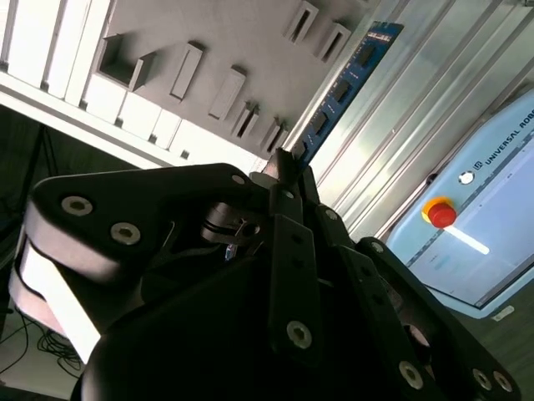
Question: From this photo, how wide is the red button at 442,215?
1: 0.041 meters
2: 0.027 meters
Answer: 2

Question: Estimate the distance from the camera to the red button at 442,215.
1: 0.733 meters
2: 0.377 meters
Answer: 2

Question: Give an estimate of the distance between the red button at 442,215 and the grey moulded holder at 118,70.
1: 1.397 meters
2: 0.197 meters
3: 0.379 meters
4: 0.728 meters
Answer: 3

